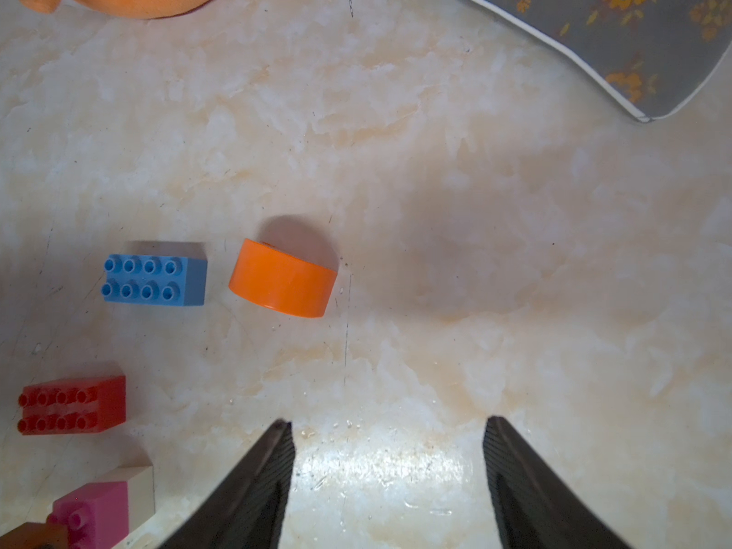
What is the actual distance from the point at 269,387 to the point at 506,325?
0.17 meters

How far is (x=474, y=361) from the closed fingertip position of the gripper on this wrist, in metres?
0.12

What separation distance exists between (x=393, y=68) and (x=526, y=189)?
12.4 centimetres

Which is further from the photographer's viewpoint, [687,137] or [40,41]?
[40,41]

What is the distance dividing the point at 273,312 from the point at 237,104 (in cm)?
15.3

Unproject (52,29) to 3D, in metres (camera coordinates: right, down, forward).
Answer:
(-0.275, -0.201, 0.285)

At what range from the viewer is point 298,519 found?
211mm

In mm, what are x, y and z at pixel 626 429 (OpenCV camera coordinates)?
(155, 86, 175)

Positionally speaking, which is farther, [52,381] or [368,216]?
[52,381]

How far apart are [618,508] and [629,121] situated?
221mm

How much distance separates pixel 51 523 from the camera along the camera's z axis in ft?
0.64

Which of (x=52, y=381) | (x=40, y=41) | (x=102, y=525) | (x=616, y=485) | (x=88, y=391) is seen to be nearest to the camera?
(x=616, y=485)

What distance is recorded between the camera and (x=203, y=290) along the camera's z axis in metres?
0.24

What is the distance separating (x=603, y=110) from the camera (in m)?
0.19

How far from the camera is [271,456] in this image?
0.269 ft

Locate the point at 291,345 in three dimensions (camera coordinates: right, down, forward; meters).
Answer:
(-0.051, 0.046, 0.221)

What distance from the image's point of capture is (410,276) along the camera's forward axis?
207mm

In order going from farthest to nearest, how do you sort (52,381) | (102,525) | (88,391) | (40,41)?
1. (40,41)
2. (52,381)
3. (88,391)
4. (102,525)

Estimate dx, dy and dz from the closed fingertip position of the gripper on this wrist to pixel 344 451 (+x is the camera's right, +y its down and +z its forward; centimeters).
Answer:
(-2.1, 6.1, 11.3)

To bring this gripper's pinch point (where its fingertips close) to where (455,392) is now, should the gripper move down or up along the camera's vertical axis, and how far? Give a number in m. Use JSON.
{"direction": "down", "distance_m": 0.021}

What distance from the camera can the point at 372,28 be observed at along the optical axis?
0.22 m

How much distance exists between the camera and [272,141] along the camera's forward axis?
23.5cm

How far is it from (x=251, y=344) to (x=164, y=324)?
0.07 metres

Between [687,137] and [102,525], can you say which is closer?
[687,137]

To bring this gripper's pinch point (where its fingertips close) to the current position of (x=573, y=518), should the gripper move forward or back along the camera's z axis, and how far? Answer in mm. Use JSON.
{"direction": "back", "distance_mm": 38}

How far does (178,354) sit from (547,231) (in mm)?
273

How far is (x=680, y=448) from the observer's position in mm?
169
